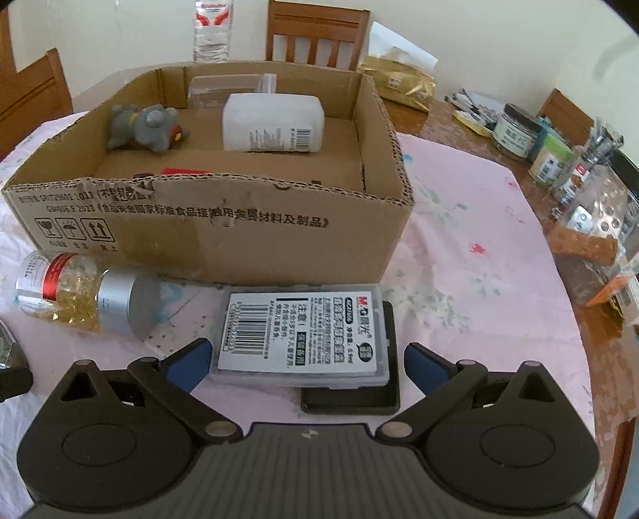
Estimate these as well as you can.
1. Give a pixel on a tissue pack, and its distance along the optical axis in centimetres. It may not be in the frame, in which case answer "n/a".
399,80, 38.5 centimeters
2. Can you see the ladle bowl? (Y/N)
N.
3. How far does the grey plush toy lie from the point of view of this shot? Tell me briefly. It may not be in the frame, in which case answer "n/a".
It's roughly 20.4 centimeters from the lens.
